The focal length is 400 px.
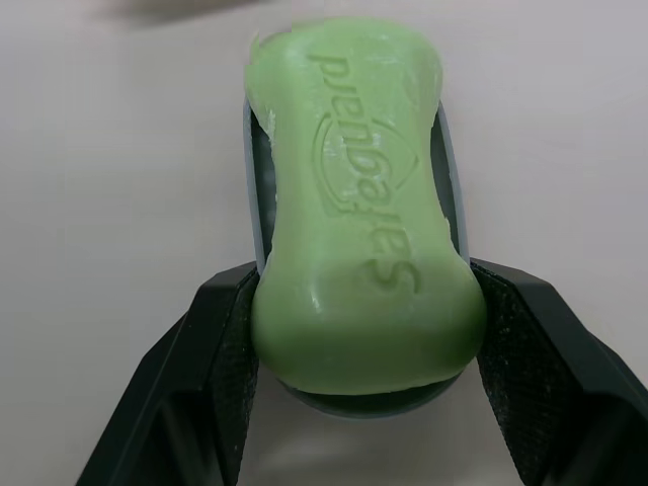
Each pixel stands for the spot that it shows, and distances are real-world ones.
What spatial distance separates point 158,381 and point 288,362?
23 mm

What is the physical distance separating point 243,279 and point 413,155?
0.04 meters

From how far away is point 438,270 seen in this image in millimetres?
76

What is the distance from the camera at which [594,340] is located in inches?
2.42

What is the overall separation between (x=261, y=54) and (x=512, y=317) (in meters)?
0.08

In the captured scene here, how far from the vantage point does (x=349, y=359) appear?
72 mm

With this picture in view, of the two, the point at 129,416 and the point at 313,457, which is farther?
the point at 313,457

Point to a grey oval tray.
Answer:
[447, 178]

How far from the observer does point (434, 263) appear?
0.08m

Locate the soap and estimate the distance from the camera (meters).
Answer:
(358, 263), 0.074 meters

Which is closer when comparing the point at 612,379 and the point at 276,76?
the point at 612,379

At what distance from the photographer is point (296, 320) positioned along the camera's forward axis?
7.2 cm

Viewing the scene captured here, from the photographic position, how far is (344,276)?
0.240 feet

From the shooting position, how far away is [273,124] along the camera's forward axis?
0.295 feet

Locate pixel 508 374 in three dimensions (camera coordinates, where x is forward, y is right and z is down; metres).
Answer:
(0.074, 0.035, 0.025)

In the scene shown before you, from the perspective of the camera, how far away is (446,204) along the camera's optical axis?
102mm

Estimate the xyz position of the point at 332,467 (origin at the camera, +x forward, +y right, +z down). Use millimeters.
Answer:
(84, 1, 48)
